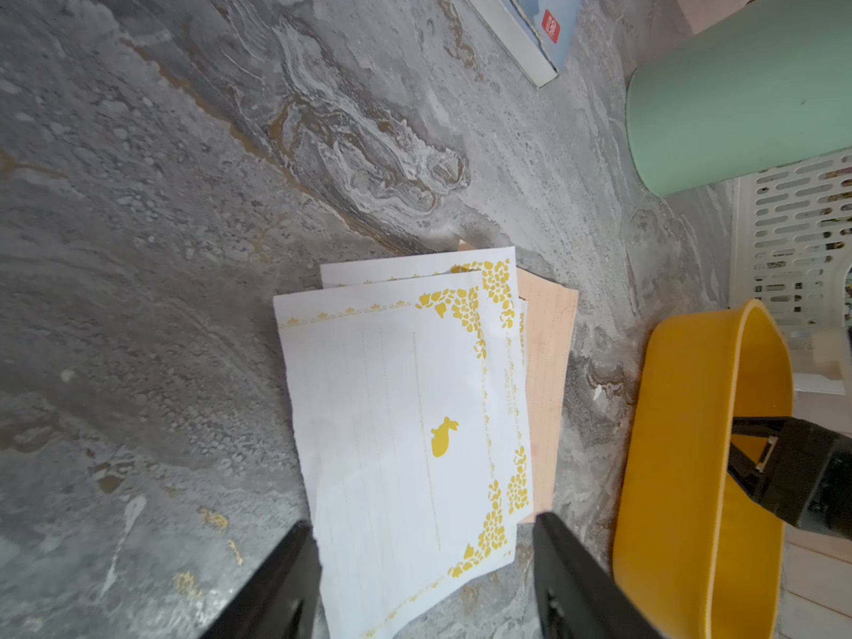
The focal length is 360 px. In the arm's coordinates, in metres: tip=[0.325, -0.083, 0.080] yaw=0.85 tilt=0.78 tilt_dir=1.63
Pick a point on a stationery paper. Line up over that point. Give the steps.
Stationery paper: at (398, 402)
Spot straight below the gripper: (342, 468)
Gap right in the picture ≈ 0.025 m
Gap up in the picture ≈ 0.023 m
Picture right, in the arm's axes = (cos(yaw), sin(yaw)) = (cos(0.85), sin(0.85)) = (0.660, 0.751)
Picture up, in the arm's axes = (-sin(yaw), cos(yaw)) = (-0.751, 0.660)
Move = gap right × picture right + gap up × picture up = 0.025 × (0.660, 0.751) + 0.023 × (-0.751, 0.660) = (-0.001, 0.034) m
Goal = tip + move = (0.325, -0.083) + (-0.001, 0.034) = (0.324, -0.049) m
Distance to move = √((-0.001)² + 0.034²) = 0.034 m
Lined up to begin with (within 0.02 m)? 0.034 ≥ 0.02, so no
